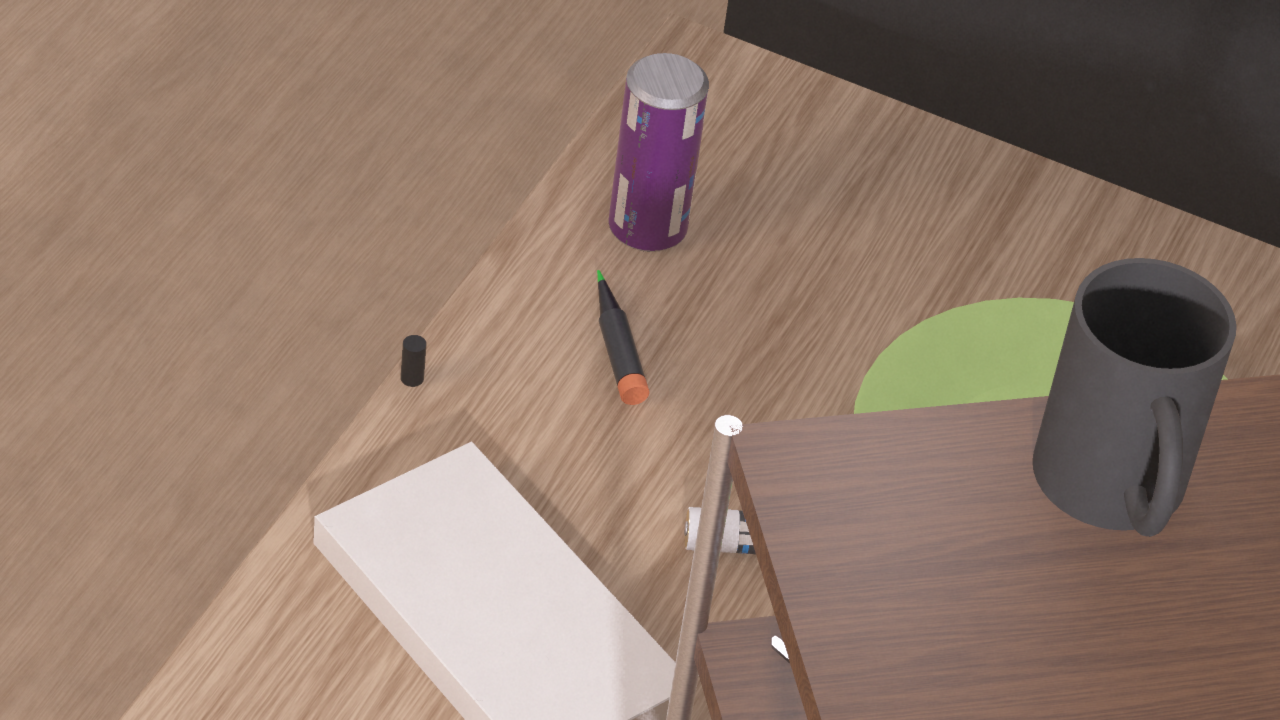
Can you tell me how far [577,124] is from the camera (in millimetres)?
3209

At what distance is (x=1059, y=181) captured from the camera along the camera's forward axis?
2288 mm

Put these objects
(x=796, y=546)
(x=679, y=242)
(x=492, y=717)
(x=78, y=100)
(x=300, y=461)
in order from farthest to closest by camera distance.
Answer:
(x=78, y=100)
(x=300, y=461)
(x=679, y=242)
(x=492, y=717)
(x=796, y=546)

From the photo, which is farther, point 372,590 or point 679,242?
point 679,242

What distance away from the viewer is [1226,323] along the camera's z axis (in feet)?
4.695

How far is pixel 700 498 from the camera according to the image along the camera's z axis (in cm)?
205.1

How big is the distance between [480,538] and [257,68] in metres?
1.332

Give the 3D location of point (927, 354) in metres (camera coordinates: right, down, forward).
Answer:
(0.184, -0.004, 2.133)

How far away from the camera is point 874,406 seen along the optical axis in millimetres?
2092

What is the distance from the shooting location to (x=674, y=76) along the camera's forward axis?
212.0 centimetres

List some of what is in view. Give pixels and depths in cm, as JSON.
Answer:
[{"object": "mug", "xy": [1128, 410], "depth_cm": 141.9}, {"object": "cap", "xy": [413, 360], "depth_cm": 207.5}]

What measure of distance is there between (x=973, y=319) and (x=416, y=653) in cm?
45.5

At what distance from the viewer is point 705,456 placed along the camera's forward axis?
6.811 ft

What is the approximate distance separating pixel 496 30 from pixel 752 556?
136.4cm

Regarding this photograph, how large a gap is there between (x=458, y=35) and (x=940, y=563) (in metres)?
1.905

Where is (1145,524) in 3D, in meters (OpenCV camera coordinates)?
(0.216, 0.070, 1.422)

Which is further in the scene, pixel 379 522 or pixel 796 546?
pixel 379 522

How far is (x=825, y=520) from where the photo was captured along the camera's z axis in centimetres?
145.9
